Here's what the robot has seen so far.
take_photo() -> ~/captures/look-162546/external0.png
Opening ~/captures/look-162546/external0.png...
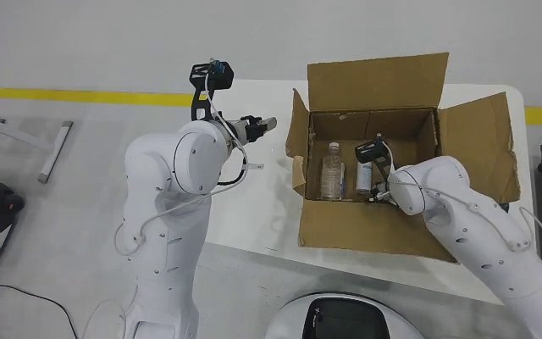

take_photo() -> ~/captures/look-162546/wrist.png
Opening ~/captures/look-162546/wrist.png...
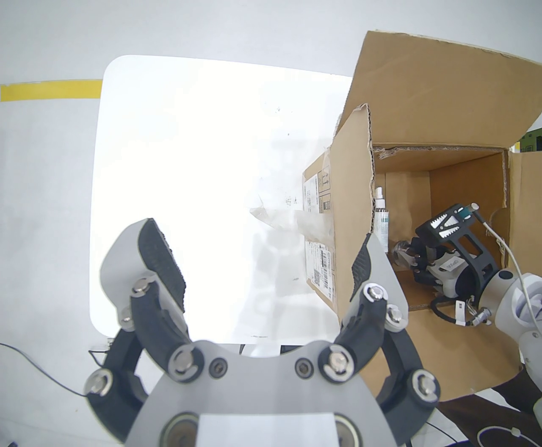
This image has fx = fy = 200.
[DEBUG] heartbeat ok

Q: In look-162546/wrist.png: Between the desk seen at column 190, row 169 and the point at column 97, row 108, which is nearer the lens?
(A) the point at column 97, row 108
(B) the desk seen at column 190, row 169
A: (B) the desk seen at column 190, row 169
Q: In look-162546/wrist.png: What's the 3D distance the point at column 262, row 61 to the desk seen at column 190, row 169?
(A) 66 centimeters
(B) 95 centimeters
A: (B) 95 centimeters
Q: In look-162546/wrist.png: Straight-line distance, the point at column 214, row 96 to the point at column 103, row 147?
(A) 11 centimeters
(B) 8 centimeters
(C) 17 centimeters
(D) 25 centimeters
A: (D) 25 centimeters
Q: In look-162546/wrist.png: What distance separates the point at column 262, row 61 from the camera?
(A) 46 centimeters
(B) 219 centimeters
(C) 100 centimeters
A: (C) 100 centimeters
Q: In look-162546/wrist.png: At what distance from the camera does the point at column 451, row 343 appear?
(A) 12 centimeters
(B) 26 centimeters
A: (B) 26 centimeters
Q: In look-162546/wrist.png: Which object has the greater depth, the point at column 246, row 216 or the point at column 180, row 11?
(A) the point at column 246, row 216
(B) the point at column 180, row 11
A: (B) the point at column 180, row 11
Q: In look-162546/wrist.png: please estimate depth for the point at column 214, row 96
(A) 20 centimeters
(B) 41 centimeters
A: (B) 41 centimeters
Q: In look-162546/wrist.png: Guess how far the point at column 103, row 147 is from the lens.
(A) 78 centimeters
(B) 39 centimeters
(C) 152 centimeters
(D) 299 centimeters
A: (B) 39 centimeters
